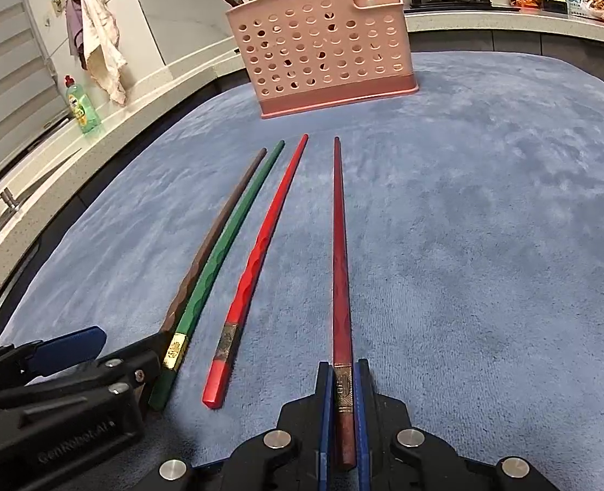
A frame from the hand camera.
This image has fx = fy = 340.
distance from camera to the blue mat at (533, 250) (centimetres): 13
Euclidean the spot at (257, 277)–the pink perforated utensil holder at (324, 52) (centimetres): 27
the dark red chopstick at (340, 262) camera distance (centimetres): 16
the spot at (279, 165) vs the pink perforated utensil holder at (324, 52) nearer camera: spot at (279, 165)
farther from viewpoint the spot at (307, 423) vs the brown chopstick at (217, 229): brown chopstick at (217, 229)
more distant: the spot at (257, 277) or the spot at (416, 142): spot at (416, 142)
